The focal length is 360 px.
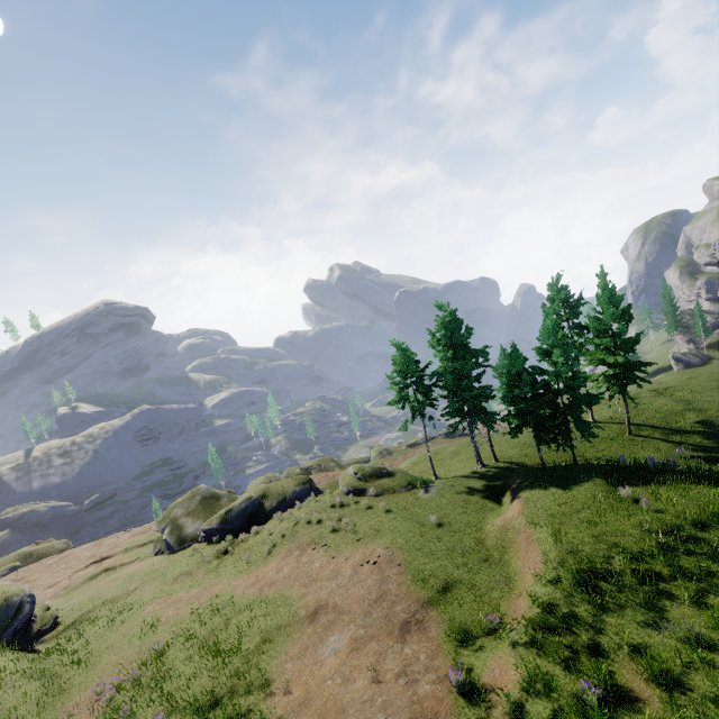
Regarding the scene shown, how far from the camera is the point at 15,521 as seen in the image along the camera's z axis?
7756 cm

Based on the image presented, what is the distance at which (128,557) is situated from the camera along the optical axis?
42.3 meters

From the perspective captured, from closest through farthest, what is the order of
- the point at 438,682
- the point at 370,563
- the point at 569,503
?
the point at 438,682, the point at 569,503, the point at 370,563

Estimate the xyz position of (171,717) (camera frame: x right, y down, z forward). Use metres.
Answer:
(-7.86, 14.95, 15.02)

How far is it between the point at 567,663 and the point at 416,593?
24.7 ft

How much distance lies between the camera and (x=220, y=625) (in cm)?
2095

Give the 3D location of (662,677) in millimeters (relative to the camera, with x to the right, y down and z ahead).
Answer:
(8659, 9109, 10281)

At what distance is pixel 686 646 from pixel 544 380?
50.4 feet

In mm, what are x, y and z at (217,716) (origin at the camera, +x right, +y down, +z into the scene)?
(-5695, 14294, 14406)

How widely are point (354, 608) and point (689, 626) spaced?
13.2 metres

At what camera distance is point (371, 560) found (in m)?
21.4

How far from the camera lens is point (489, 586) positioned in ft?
56.3

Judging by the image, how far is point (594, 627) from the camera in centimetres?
1243

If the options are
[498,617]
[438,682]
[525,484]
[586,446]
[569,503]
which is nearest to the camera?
[438,682]

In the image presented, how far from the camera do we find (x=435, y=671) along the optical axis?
13430mm

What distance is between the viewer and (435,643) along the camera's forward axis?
14875mm

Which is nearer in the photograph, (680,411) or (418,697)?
(418,697)

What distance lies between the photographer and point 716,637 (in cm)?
1077

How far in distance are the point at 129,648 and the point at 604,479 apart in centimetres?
2991

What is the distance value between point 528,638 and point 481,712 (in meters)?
2.86

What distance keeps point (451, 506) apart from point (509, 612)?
9181 mm

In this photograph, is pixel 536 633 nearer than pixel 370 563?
Yes

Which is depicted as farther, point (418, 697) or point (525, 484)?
point (525, 484)
